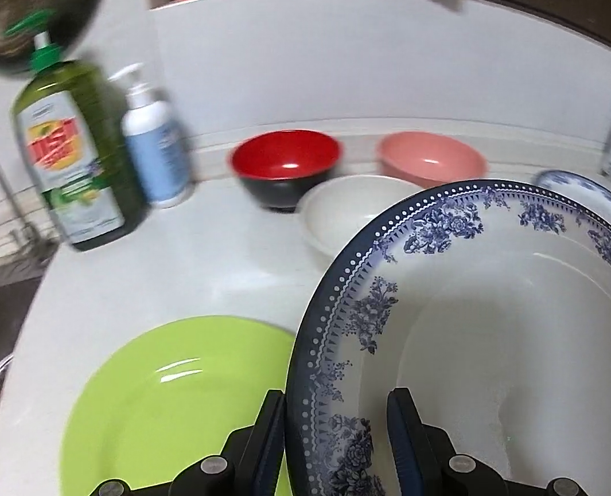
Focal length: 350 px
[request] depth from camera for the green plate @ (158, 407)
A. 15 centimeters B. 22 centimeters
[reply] B
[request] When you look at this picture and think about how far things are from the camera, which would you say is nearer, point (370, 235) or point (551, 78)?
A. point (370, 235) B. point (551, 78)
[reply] A
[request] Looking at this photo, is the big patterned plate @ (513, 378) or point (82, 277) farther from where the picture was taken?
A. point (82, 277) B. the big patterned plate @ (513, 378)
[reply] A
